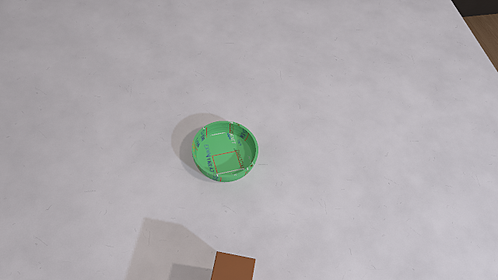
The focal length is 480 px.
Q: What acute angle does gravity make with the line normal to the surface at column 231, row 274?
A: about 0°
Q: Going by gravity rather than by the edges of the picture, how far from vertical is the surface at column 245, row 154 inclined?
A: about 90°
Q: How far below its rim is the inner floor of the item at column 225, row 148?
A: about 17 mm
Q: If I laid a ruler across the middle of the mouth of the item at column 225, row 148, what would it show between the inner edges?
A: about 71 mm
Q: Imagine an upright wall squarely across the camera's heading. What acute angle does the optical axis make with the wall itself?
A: about 33°
